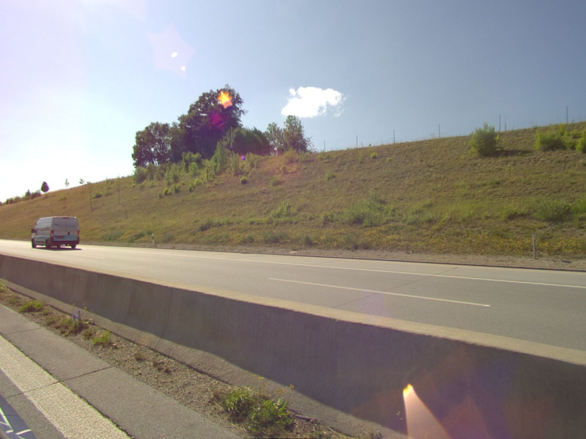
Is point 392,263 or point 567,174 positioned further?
point 567,174

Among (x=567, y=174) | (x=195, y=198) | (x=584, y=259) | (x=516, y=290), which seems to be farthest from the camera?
(x=195, y=198)

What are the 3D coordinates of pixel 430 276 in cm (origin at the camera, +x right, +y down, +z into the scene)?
(414, 166, 1117)

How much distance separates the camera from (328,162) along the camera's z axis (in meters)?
42.5

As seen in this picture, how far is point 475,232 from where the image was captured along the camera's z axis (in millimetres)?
17986

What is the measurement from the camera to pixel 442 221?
19.9m

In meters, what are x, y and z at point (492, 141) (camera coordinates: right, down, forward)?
(14.89, -5.72, 27.69)

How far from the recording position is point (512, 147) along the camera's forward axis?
91.1 feet

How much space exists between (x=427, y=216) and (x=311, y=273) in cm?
1102

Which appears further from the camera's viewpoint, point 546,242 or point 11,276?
point 546,242

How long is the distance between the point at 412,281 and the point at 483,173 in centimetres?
1757

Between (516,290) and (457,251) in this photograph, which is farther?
(457,251)

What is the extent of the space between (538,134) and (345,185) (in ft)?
46.2

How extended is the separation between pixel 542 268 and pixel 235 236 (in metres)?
19.9

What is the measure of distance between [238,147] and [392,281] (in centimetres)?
6780

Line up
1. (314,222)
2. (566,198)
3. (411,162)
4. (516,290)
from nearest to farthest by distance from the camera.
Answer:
(516,290) → (566,198) → (314,222) → (411,162)

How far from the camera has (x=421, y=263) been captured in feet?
49.7

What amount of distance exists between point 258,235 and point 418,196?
37.7 feet

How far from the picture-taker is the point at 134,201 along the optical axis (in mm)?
61126

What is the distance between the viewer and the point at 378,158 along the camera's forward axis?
36831mm

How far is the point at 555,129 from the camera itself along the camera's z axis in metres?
28.6

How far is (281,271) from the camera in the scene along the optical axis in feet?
41.6

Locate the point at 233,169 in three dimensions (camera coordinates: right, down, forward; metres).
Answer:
(-9.02, -7.35, 54.46)
